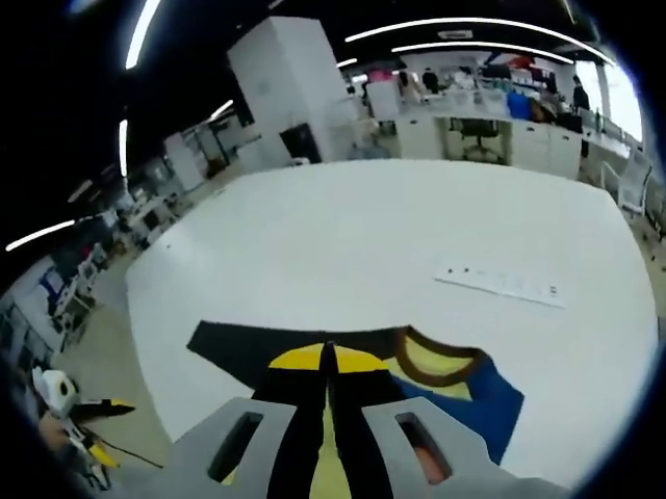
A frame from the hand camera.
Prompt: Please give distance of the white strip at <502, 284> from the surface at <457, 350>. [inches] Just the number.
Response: 6.4

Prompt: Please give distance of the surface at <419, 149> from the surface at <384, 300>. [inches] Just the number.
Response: 82.1

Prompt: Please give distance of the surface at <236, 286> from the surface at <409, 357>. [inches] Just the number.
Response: 17.7

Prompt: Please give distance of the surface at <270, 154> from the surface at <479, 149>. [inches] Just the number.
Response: 106.4

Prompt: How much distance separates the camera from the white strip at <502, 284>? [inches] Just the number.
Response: 12.2

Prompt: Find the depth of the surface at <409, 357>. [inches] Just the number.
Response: 11.1

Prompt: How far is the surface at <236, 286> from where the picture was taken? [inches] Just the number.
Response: 21.4

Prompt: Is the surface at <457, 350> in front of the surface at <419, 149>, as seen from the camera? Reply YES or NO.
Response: YES

